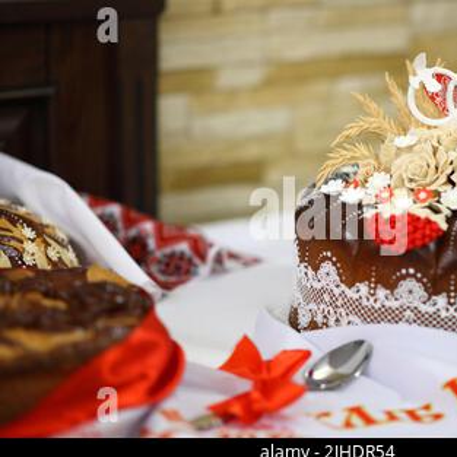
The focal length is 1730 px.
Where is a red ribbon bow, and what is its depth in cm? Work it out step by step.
Pixel: (263, 383)
Endpoints: (218, 416), (308, 351)
Span in the image = √((308 - 218)² + (416 - 351)²) = 111 px
Physical span ≈ 9.7 cm
Distance from the camera = focal length · physical span / span in the image = 1730 · 9.7 / 111 = 151.2 cm
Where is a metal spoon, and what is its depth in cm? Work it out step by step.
Pixel: (319, 374)
Endpoints: (196, 428), (373, 349)
Span in the image = √((373 - 196)² + (428 - 349)²) = 194 px
Physical span ≈ 17.3 cm
Distance from the camera = focal length · physical span / span in the image = 1730 · 17.3 / 194 = 154.3 cm
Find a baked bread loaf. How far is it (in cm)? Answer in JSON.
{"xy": [447, 222], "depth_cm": 158.8}
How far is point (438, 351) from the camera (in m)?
1.56
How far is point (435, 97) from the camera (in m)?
1.67
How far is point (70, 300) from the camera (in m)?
1.47
